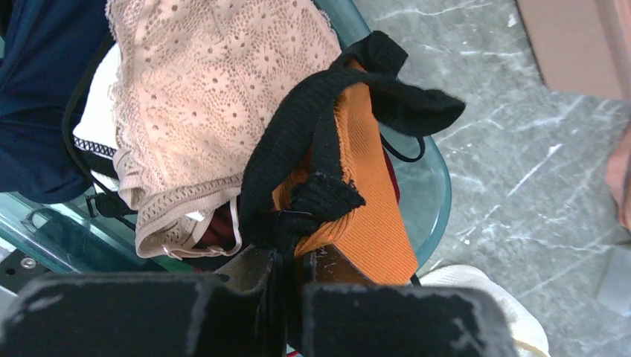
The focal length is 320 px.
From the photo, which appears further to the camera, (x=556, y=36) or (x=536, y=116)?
(x=536, y=116)

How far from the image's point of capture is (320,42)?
19.6cm

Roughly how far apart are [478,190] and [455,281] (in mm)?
125

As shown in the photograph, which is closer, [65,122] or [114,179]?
[65,122]

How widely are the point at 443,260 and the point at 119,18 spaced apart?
0.405 meters

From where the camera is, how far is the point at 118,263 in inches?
11.17

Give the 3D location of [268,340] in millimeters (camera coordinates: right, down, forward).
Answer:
(-9, 30, 60)

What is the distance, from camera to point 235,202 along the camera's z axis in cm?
24.0

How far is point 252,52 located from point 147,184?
9.9 centimetres

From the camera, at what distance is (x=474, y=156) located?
1.229 ft

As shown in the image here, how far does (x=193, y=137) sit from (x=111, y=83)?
0.056m

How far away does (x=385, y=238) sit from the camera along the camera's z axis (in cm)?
15.2

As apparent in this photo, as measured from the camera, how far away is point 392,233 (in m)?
0.158

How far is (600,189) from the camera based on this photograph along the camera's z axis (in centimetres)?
45.9

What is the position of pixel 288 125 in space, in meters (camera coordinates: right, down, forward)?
(-0.008, -0.016, 0.096)

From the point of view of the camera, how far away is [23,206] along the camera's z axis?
0.807 feet

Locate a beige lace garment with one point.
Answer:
(207,89)

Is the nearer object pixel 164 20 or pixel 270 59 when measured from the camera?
pixel 164 20
